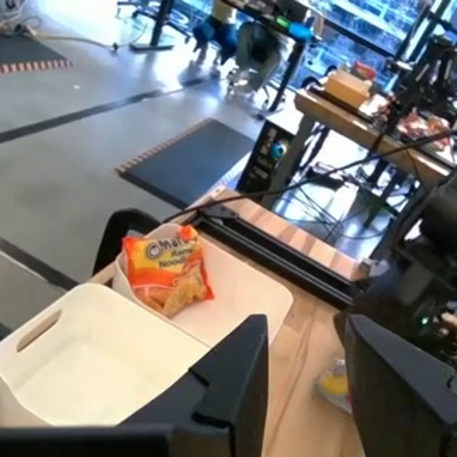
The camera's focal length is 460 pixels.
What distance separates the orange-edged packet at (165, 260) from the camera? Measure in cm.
Maybe 53.5 cm.
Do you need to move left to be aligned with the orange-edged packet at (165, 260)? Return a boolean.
True
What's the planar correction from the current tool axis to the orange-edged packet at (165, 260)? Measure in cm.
You'd move 12.8 cm to the left and 13.1 cm down.
